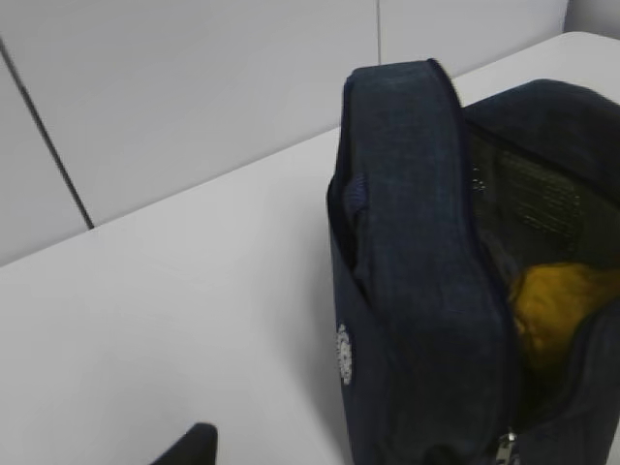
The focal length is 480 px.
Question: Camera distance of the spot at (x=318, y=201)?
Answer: Looks like 0.446 meters.

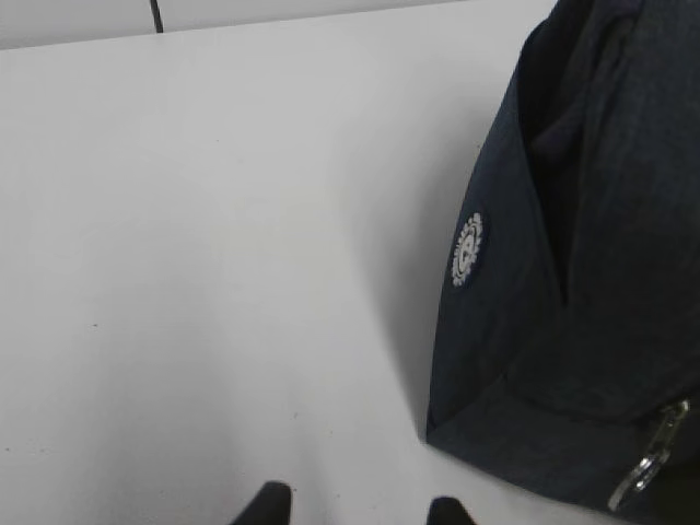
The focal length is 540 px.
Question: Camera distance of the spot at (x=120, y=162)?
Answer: Looks like 0.316 meters.

